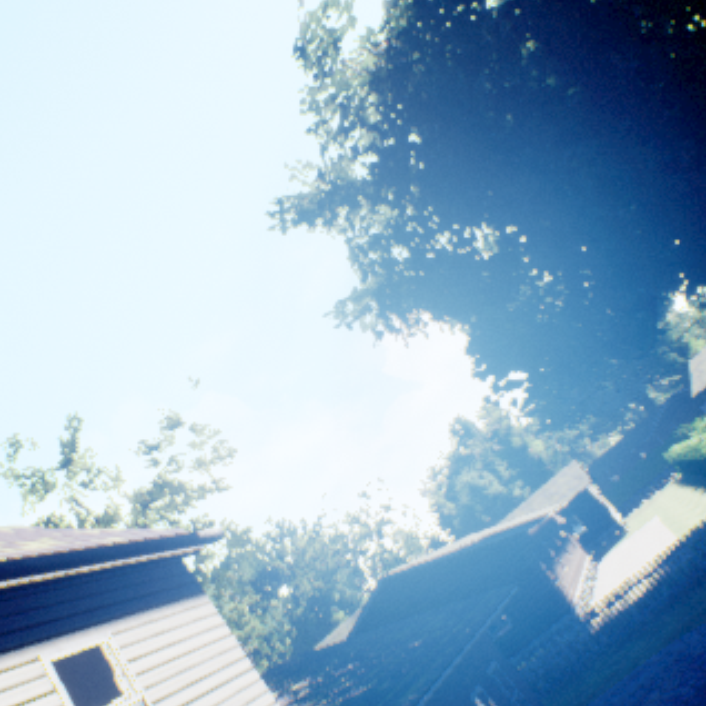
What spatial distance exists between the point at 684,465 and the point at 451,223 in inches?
1326

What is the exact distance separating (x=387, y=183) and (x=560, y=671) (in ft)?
70.5

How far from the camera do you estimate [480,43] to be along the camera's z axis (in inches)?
1090

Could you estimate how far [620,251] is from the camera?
30375 mm

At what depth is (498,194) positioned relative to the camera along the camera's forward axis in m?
32.3

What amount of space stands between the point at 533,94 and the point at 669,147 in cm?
624

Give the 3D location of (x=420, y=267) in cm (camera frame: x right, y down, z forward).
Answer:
(309, -397, 3322)

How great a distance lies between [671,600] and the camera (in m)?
22.7

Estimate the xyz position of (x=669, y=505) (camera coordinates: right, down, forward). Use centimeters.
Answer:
(2182, 1053, 4993)

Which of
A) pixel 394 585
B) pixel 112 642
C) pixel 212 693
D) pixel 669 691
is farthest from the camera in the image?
pixel 394 585

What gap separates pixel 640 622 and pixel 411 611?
9.99m

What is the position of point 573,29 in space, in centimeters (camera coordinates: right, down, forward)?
(822, -1209, 2723)

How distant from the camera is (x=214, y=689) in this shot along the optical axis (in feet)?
26.5

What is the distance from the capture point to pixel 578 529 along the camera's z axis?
64416mm

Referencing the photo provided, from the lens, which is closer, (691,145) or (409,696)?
(409,696)

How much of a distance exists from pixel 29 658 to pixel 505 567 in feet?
82.4

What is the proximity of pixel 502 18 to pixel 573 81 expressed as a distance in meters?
6.31

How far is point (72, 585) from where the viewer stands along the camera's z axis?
24.7 feet

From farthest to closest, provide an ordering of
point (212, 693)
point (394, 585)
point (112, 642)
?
point (394, 585) → point (212, 693) → point (112, 642)

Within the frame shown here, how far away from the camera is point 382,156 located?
3148 cm

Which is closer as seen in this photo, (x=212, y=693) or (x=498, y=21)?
(x=212, y=693)

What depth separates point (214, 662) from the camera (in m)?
8.44

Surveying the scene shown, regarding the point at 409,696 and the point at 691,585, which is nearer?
the point at 409,696
